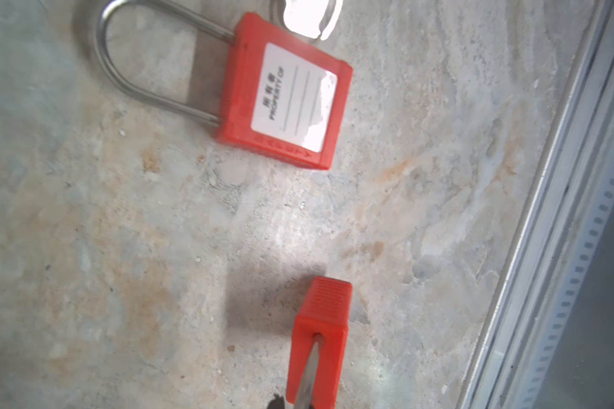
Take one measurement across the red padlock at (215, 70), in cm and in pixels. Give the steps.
True size ≈ 8.9 cm
Edge pixels: (94, 33), (343, 110)
Size in the image = √((343 − 94)² + (110 − 33)²) = 261 px
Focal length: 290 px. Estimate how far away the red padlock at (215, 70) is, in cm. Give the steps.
Distance from the camera = focal length × true size / size in the image = 290 × 8.9 / 261 = 9.9 cm
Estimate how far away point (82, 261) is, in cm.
11.0
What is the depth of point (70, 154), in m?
0.100
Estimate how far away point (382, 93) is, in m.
0.146
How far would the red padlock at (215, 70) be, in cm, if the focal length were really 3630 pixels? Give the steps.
Distance from the camera = focal length × true size / size in the image = 3630 × 8.9 / 261 = 123.8 cm
